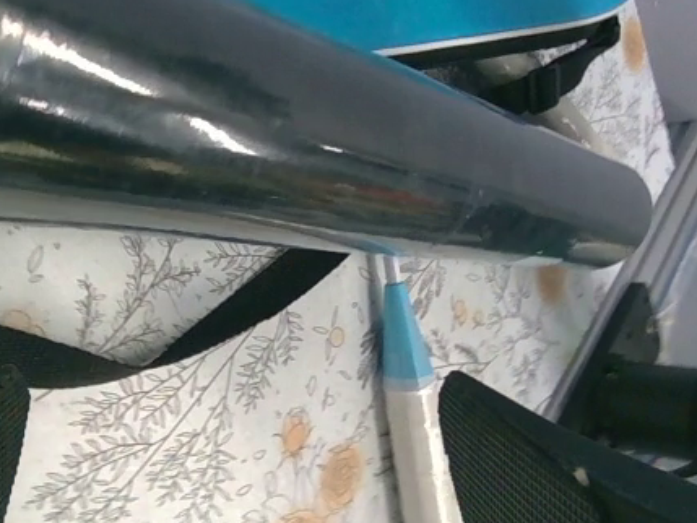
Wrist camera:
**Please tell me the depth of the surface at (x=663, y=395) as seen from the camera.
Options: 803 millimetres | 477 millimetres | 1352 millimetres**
477 millimetres

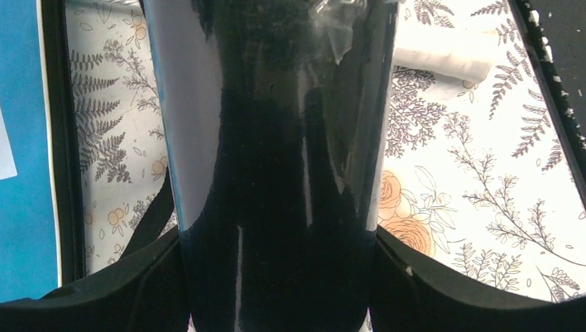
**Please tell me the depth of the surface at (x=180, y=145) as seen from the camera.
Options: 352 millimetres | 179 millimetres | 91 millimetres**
91 millimetres

